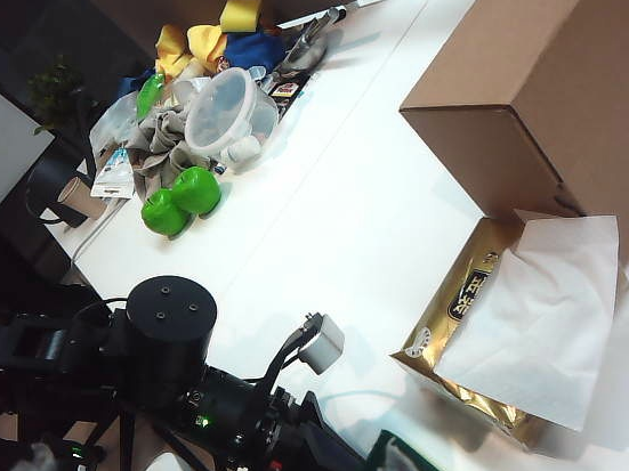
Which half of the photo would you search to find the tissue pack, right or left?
Right.
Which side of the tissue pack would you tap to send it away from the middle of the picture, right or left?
Left.
